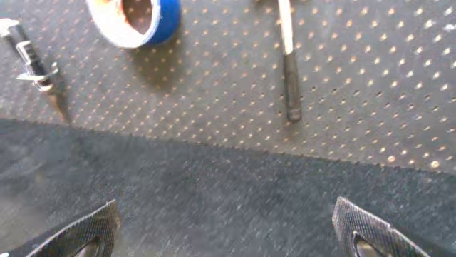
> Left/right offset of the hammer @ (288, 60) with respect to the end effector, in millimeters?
72 mm to the right, roughly.
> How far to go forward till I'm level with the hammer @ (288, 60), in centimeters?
22.2 cm along the approach axis.
